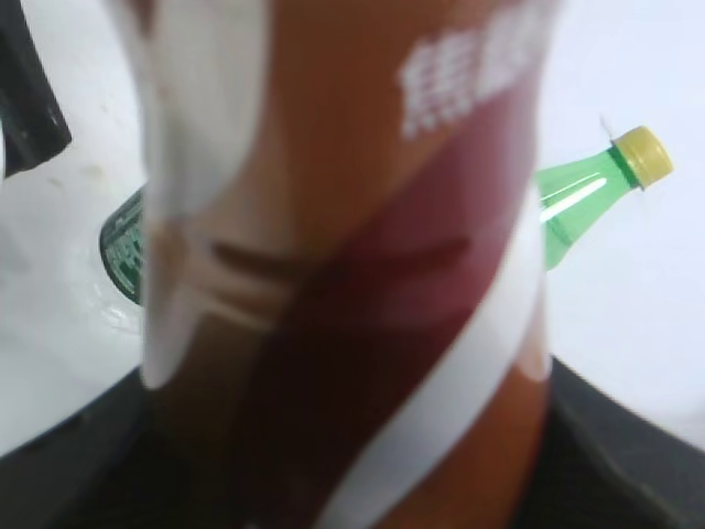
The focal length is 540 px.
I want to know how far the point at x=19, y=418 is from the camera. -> 18.9cm
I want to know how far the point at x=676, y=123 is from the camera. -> 38.2cm
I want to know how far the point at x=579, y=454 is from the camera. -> 6.9cm
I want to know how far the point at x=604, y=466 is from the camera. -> 6.6cm
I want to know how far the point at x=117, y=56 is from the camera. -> 30.2cm
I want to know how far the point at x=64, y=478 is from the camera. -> 6.4cm
